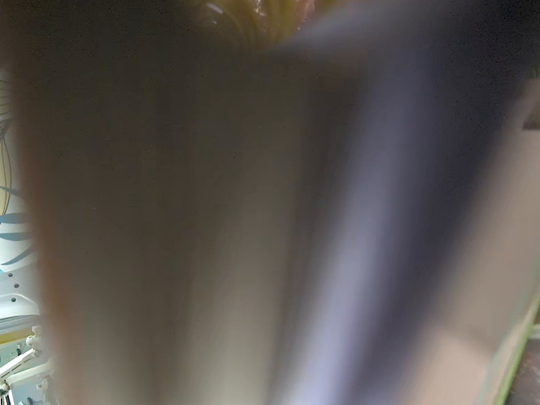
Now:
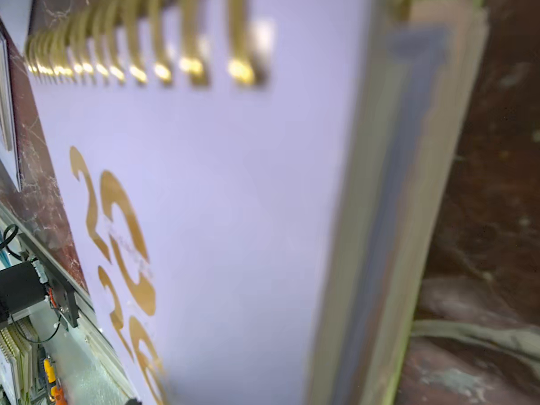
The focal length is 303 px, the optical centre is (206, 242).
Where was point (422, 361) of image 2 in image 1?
[539, 363]
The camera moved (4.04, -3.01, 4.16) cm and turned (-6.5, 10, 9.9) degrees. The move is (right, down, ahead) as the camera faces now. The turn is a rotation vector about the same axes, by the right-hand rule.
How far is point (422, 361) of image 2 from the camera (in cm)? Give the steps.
Match in image 1: (539, 363)
Lens distortion: small, but non-square pixels can throw off triangulation
Estimated depth ≈ 10.4 cm
